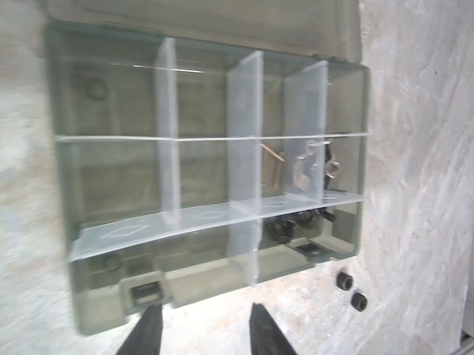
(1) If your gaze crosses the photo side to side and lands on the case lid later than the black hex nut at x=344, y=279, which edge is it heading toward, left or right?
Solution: Left.
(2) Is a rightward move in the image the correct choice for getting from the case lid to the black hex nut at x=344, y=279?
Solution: Yes.
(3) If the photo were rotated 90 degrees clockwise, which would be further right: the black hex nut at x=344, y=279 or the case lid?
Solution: The case lid.
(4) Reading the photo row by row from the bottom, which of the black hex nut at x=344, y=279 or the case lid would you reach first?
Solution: The black hex nut.
